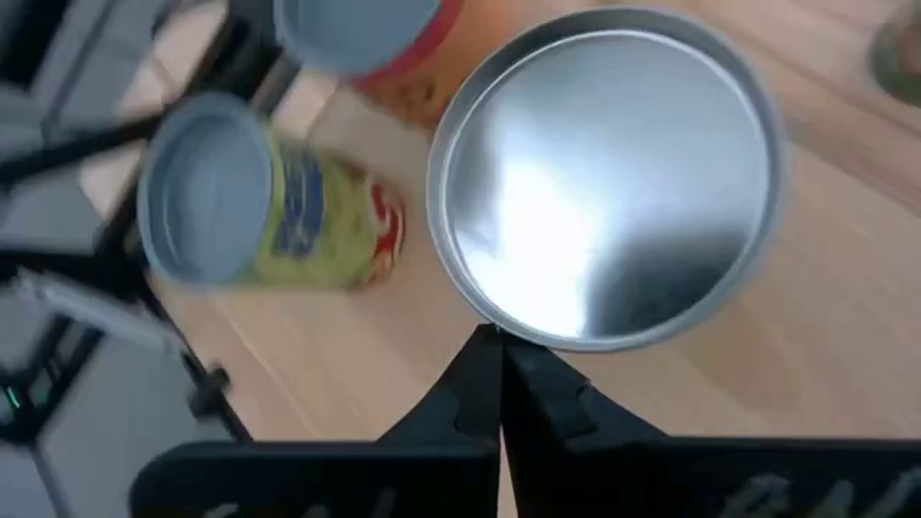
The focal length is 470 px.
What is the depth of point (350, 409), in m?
0.40
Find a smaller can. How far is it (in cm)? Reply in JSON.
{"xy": [264, 213], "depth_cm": 14.9}
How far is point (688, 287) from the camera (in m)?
0.09
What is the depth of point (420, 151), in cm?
38.8
